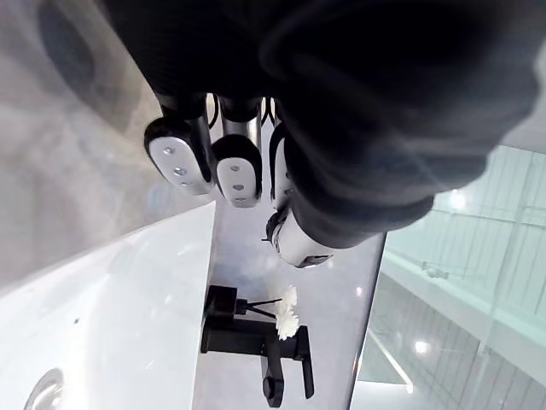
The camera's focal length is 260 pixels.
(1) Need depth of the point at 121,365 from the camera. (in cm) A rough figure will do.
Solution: About 15cm.
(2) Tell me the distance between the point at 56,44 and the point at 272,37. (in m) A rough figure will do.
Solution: Around 0.07m, point to point.
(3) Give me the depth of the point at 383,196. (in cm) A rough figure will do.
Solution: The camera is 8cm from the point at 383,196.
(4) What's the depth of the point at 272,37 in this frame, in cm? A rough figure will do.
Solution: Close to 5cm.
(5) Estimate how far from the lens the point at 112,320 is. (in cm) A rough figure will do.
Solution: The depth is 13cm.
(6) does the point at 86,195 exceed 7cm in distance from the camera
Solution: Yes
